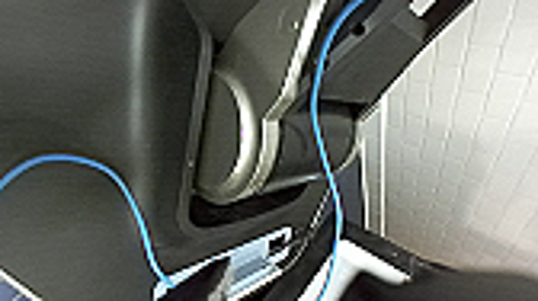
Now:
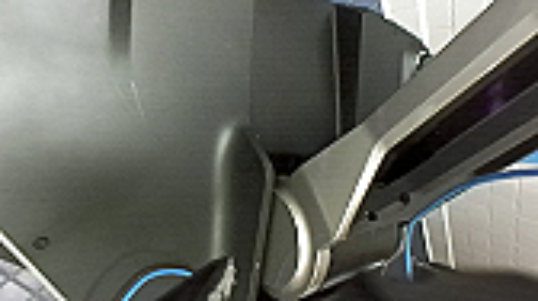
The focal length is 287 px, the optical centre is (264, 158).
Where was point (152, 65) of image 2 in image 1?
out of view
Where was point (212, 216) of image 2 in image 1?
[133, 99]
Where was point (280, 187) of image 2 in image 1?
[220, 66]
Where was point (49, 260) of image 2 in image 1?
out of view
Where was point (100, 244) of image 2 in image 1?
out of view
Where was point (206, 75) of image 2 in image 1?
out of view
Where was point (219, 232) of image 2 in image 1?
[142, 121]
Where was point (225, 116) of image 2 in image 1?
out of view
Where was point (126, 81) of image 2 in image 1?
out of view
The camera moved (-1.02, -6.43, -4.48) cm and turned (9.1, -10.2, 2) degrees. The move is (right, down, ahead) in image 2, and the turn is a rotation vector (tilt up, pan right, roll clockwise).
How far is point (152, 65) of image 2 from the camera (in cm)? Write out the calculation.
Same point in image 1: out of view, so can't triangulate
Depth by eye ≈ 24.8 cm
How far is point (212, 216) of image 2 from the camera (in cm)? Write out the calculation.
Same point in image 1: (133, 99)
Lens distortion: small
Corrected for the turn = (133, 99) rotated by (-9.1, 10.2, -2) degrees = (191, 151)
Shift in y = 151 - 216 = -65 px
Pixels from centre = 151 - 158 = -7 px
Depth = (focal length · move down - pixels from centre · move ahead) / shift = (287 · (-6.43) - (-7) · (-4.48)) / (-65) = (-1845.41 - 31.36) / (-65) = -1876.77 / (-65) = 28.9 cm
